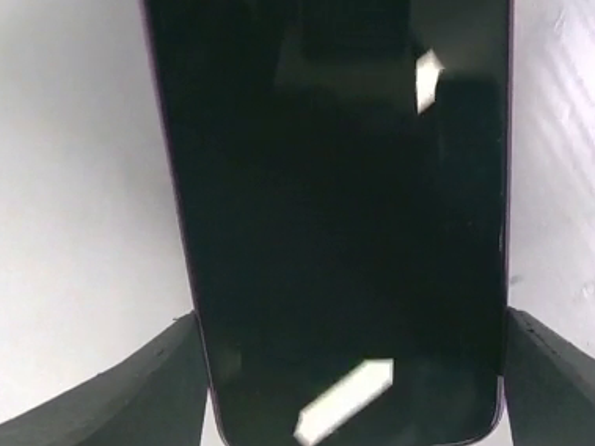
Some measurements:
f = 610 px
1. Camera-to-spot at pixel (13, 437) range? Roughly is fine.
8 centimetres.
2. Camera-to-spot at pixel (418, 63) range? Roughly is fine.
11 centimetres.
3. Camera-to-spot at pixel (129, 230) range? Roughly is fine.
18 centimetres.
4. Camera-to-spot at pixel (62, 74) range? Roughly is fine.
16 centimetres.
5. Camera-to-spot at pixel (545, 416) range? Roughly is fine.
11 centimetres.
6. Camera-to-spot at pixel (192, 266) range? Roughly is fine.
13 centimetres.
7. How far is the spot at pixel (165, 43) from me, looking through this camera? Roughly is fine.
12 centimetres.
